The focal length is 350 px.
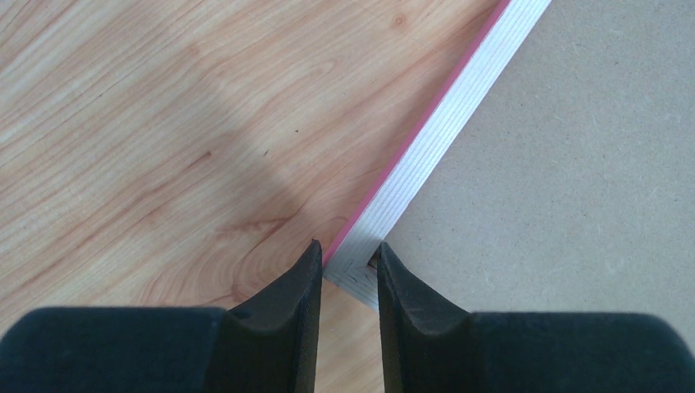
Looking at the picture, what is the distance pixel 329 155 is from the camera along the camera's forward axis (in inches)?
6.23

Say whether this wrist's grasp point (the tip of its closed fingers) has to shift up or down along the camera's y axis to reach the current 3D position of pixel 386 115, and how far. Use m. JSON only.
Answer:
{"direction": "up", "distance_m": 0.057}

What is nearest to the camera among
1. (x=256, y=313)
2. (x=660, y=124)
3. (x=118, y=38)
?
(x=256, y=313)

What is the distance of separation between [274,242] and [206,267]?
0.033m

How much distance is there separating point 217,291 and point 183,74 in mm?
96

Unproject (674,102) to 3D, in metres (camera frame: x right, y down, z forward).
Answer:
(0.150, -0.046, 0.163)

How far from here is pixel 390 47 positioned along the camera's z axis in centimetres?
15.5

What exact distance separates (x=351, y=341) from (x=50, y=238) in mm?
141

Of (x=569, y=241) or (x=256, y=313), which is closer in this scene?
(x=256, y=313)

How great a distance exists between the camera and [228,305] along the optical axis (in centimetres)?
16.2

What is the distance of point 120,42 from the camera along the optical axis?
144 mm

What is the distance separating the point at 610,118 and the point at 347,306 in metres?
0.150

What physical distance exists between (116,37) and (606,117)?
0.217 metres

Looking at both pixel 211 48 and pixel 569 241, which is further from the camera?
pixel 569 241

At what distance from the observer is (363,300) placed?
0.158m

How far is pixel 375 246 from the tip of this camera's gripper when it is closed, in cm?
1.1

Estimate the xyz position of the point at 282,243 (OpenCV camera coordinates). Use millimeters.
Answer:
(-32, 20, 161)

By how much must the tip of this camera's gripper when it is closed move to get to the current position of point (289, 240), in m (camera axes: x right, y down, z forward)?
(-0.028, 0.000, 0.012)

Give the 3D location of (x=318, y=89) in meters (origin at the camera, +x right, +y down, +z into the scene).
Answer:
(-0.015, -0.048, 0.154)

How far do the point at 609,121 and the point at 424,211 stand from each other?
0.096m

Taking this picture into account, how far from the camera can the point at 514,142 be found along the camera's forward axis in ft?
0.524

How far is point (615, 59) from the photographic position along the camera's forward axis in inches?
6.21

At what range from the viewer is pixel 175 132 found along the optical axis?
15.0 centimetres

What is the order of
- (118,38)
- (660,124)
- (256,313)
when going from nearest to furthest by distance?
(256,313)
(118,38)
(660,124)

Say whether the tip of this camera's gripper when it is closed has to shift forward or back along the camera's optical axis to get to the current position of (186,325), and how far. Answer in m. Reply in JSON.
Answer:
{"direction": "back", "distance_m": 0.115}

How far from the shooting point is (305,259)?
0.117 metres

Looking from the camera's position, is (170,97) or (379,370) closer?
(170,97)
